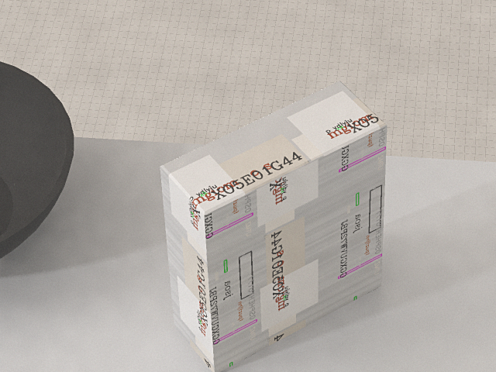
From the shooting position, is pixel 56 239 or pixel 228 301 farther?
pixel 56 239

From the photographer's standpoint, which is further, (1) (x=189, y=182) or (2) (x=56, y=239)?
(2) (x=56, y=239)

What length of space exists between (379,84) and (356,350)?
1.182m

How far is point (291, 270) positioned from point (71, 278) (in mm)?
98

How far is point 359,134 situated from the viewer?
2.064 ft

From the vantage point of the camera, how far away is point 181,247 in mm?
638

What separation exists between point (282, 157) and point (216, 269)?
45mm

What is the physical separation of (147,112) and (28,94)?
3.576 feet

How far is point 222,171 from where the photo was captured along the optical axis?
618mm

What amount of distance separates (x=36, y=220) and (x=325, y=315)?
4.52 inches

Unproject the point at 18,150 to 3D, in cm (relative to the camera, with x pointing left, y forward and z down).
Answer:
(9.3, 73.6, -1.4)

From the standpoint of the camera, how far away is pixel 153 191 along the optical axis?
73.4cm

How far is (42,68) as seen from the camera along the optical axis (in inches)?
73.70

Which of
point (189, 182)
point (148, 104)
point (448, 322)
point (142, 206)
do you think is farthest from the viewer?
point (148, 104)

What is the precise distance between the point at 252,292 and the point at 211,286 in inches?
0.87

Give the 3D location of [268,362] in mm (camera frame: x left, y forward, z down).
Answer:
(-8, 671, 66)

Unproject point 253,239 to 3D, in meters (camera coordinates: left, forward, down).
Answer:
(-0.002, 0.629, 0.019)

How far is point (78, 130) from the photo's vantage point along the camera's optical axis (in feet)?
5.923

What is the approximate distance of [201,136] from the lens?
1795 mm

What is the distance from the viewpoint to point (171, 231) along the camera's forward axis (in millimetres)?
640

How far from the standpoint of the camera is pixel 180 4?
1.938 m

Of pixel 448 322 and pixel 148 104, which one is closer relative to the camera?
pixel 448 322

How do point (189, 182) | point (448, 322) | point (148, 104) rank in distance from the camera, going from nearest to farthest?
point (189, 182)
point (448, 322)
point (148, 104)
